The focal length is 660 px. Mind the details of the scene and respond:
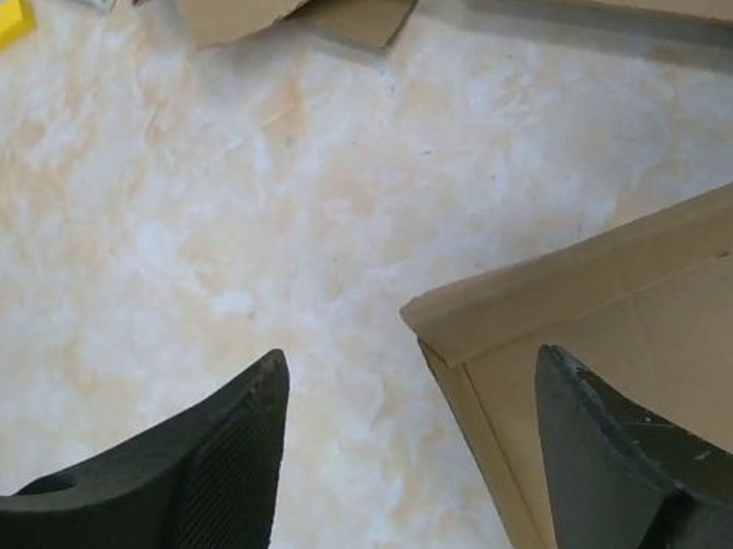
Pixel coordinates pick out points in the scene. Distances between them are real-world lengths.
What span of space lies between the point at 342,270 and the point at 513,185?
0.100m

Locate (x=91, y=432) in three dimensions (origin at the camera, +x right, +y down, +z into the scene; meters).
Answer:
(-0.158, 0.091, 0.389)

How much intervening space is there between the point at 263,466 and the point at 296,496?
9.05 inches

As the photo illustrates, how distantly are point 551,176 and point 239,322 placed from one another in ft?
0.605

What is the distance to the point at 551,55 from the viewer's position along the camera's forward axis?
33.1cm

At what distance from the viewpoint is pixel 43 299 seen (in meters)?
0.424

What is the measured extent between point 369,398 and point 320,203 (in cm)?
10.9

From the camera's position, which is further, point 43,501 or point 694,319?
point 694,319

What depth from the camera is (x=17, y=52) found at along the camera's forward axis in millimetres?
479

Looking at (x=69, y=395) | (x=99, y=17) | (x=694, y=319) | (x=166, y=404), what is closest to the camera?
(x=694, y=319)

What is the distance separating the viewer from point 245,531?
10.8cm

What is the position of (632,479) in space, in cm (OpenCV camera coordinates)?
(3.4, 2.6, 8.0)

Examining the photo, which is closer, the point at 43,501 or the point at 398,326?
the point at 43,501

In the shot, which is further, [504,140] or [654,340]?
[504,140]

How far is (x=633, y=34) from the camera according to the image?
0.317 m

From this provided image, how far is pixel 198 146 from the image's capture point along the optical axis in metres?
0.403

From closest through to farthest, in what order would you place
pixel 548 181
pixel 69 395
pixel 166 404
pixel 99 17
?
pixel 548 181 → pixel 166 404 → pixel 69 395 → pixel 99 17

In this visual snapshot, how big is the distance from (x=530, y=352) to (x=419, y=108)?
0.630 feet

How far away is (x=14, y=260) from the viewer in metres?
0.439

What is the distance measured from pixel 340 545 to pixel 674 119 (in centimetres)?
26.2

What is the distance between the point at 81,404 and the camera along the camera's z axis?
0.396 meters

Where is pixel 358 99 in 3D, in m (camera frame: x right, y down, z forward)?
(-0.003, -0.098, 0.368)

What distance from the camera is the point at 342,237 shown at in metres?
0.355
